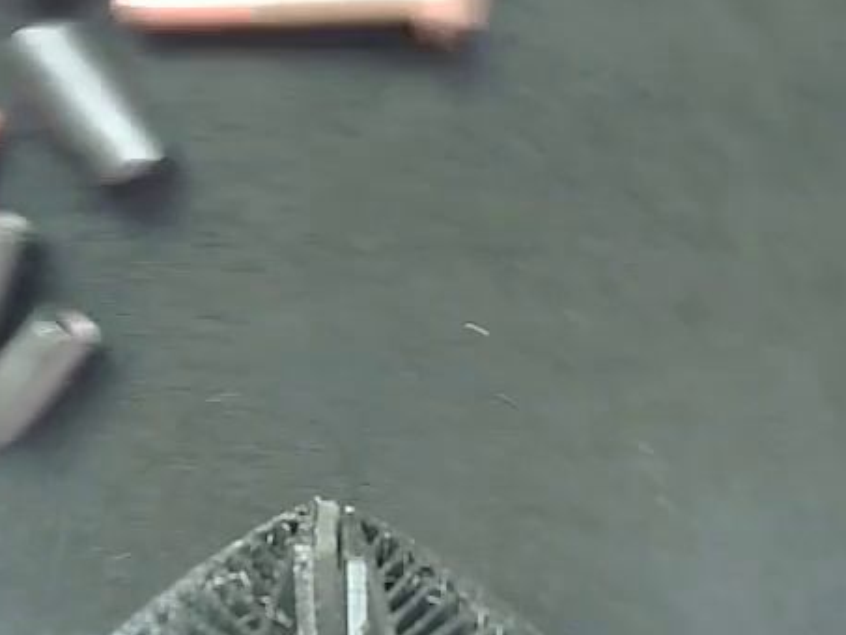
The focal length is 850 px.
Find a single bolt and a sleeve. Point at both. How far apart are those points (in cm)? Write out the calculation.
Single bolt: pixel (305, 0), depth ≈ 18.3 cm
Sleeve: pixel (92, 103), depth ≈ 18.8 cm
Offset in the image plane ≈ 5.2 cm
Depth offset = 18.8 - 18.3 = 0.5 cm
Distance = √(offset in the image plane² + depth offset²) = √(5.2² + 0.5²) = 5.2 cm
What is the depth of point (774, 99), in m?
0.19
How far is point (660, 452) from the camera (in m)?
0.22
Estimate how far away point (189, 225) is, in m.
0.21
